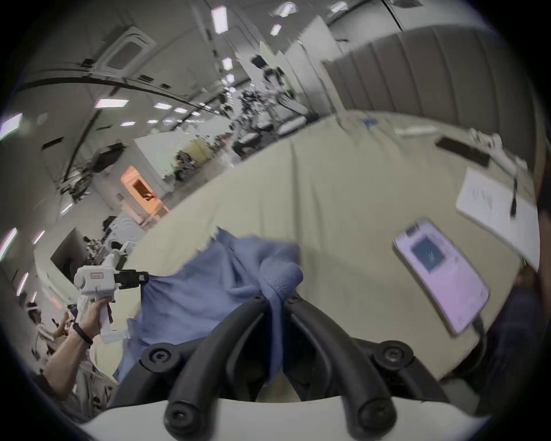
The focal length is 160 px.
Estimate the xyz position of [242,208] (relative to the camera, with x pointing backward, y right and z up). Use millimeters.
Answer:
(-472, -96, 38)

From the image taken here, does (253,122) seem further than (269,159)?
Yes

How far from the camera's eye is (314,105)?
3.234 meters

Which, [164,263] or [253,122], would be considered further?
[253,122]

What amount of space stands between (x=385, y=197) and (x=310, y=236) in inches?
6.02

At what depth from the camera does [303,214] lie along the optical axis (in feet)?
1.050

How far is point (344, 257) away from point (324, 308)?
0.254 ft

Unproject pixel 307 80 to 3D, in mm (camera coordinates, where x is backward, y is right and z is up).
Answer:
(-2689, 701, 3103)

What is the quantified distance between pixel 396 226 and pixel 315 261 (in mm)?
135

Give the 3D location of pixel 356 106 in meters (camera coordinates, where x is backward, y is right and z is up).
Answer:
(-0.718, 0.468, 0.664)

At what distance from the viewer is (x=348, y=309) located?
16.1 cm

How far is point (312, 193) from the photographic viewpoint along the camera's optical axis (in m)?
0.357

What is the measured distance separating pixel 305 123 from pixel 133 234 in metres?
3.389

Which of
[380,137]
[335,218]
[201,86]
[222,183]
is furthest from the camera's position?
[201,86]

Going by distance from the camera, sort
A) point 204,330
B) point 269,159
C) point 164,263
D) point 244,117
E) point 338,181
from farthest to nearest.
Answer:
point 244,117 > point 269,159 > point 164,263 > point 338,181 > point 204,330

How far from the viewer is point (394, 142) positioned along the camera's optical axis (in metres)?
0.345

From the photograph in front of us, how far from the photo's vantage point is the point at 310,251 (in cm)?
25.1

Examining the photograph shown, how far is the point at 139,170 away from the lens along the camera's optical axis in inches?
212.66

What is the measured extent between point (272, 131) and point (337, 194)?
4.925m

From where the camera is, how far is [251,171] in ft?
2.339

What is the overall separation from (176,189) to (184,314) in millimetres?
7476

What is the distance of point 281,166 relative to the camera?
0.580 meters

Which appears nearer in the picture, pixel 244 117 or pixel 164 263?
pixel 164 263
